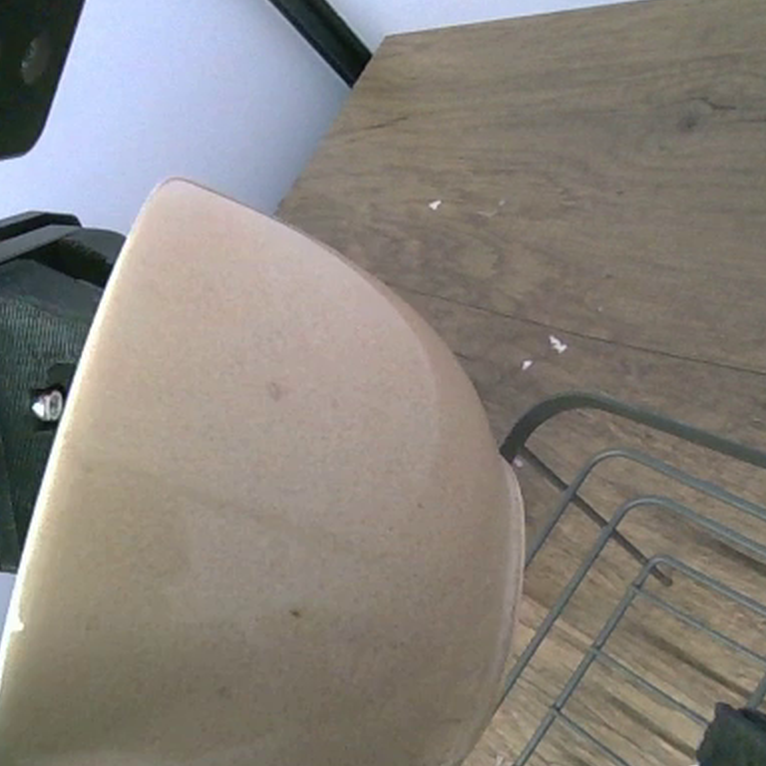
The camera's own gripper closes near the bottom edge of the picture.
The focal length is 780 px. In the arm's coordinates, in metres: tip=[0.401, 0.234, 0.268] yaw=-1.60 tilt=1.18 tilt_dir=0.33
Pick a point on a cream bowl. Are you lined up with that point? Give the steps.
Cream bowl: at (270, 591)
Going straight down, the gripper lands at: (338, 751)
Error right in the picture: about 0.007 m (measured in the arm's xy plane; from this camera angle, the point appears left of the landing spot)
Error up in the picture: about 0.011 m
Picture right, in the arm's axes = (cos(yaw), sin(yaw)) = (cos(-1.60), sin(-1.60)) = (-0.029, -1.000)
Picture up, in the arm's axes = (-sin(yaw), cos(yaw)) = (1.000, -0.029)
Move = error right * picture right + error up * picture up = 0.007 * (-0.029, -1.000) + 0.011 * (1.000, -0.029) = (0.011, -0.007) m
Goal = tip + move = (0.401, 0.234) + (0.011, -0.007) = (0.412, 0.227) m
Distance to move = sqrt(0.011^2 + (-0.007)^2) = 0.013 m
Lined up (within 0.02 m)? 0.013 < 0.02, so yes
